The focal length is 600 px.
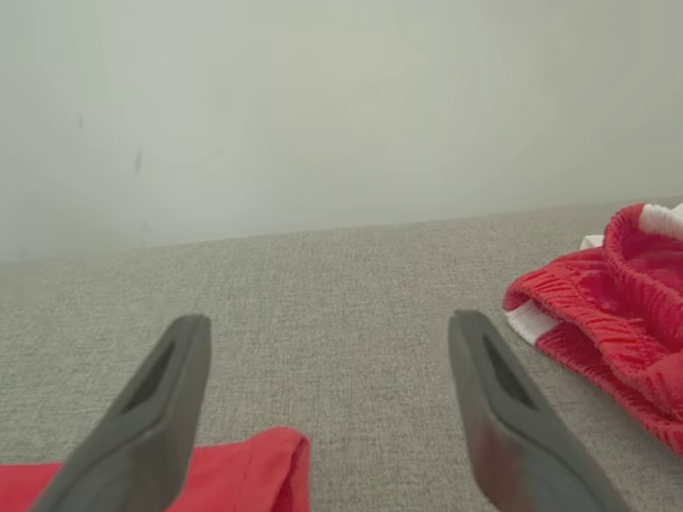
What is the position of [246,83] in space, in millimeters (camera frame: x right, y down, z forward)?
(-70, -125, 453)

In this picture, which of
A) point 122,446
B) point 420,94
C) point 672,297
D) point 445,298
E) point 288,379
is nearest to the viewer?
point 122,446

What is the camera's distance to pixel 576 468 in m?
0.073

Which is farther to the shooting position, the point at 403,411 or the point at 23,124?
the point at 23,124

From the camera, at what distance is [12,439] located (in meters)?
0.203

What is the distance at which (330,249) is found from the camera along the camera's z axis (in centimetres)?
32.0

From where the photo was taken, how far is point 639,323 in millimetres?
194

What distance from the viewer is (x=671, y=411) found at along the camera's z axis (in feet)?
0.532

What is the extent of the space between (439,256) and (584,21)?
24.5 cm

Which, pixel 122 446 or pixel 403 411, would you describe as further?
pixel 403 411

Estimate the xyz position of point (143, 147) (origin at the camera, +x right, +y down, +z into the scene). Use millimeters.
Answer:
(-152, -83, 474)

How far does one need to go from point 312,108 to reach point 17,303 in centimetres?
25.5

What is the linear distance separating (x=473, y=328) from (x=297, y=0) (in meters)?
0.378

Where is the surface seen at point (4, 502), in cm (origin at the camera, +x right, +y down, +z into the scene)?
(-10.1, 7.4, 17.3)

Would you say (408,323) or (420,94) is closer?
(408,323)

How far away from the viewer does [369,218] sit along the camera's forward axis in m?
0.504

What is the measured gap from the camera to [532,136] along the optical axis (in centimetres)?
47.4

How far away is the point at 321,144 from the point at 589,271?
0.951 ft

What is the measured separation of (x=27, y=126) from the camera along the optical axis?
18.23 inches

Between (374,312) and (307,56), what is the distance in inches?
10.05

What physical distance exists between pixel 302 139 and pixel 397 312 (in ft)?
0.828

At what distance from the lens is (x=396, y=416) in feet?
0.645

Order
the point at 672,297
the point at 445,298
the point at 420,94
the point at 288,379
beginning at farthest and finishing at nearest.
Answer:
1. the point at 420,94
2. the point at 445,298
3. the point at 288,379
4. the point at 672,297
